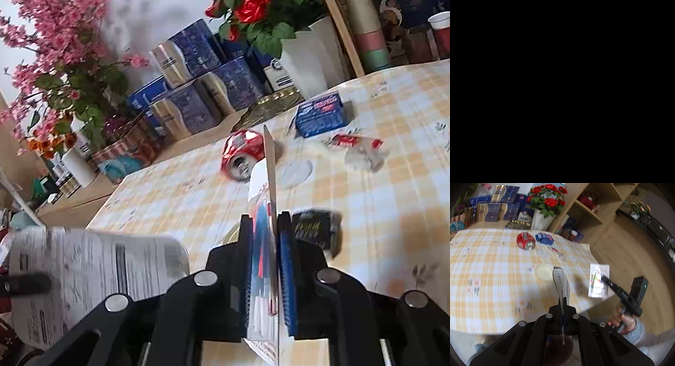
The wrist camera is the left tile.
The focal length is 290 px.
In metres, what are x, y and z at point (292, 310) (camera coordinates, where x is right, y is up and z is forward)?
(0.018, -0.037, 0.074)

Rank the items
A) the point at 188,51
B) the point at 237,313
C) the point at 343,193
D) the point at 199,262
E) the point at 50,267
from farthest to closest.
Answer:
the point at 188,51 > the point at 199,262 > the point at 343,193 > the point at 50,267 > the point at 237,313

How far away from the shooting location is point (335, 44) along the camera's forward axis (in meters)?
0.545

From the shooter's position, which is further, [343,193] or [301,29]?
[301,29]

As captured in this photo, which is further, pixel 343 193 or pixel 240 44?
pixel 240 44

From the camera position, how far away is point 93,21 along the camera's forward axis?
938 millimetres

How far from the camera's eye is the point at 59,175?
5.330ft

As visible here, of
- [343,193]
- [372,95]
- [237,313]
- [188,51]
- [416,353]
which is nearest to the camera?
[416,353]

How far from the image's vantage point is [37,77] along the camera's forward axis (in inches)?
36.20

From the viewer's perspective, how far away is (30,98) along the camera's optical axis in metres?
0.975

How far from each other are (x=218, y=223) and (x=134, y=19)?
97.1 centimetres

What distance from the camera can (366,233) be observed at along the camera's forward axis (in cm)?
26.5

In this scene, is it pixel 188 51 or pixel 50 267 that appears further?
pixel 188 51

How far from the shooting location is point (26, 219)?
5.093 ft

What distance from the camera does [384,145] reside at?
35.1 cm

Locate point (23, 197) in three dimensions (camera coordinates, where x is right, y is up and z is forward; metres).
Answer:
(-1.435, -0.141, 1.639)

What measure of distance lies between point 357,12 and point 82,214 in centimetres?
135.6

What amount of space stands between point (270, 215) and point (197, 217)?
355mm

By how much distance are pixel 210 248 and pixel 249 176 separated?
14.4cm

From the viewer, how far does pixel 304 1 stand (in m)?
0.477

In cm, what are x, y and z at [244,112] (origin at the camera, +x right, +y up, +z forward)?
(6.0, 22.5, 88.8)

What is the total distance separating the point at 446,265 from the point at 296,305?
20.2cm

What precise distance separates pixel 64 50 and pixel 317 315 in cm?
115.2
